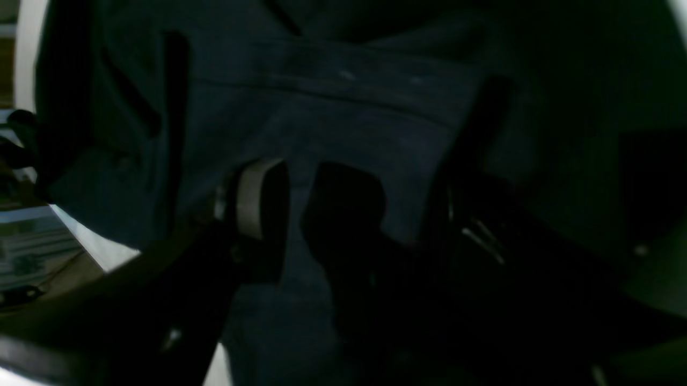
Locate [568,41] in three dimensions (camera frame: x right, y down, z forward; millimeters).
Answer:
(69, -47, 90)

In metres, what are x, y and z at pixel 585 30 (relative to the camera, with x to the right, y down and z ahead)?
(0.074, -0.050, 0.090)

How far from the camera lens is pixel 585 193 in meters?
0.09

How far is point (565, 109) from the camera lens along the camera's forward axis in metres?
0.09

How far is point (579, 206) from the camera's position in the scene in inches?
3.43

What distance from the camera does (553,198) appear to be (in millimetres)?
91

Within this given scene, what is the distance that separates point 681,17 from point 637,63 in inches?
0.52

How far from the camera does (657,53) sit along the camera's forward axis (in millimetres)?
80

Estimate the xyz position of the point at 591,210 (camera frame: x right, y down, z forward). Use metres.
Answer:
(0.072, 0.005, 0.085)

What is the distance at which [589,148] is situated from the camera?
0.09m

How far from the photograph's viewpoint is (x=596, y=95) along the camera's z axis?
0.272 ft

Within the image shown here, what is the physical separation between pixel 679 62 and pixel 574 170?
37 millimetres

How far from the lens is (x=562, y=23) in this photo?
92 millimetres

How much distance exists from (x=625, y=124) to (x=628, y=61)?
2.1 cm

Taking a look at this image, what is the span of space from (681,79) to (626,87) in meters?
0.01

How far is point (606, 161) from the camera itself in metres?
0.08

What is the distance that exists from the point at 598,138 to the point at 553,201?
0.02 m

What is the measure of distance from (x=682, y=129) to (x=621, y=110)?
1.3cm
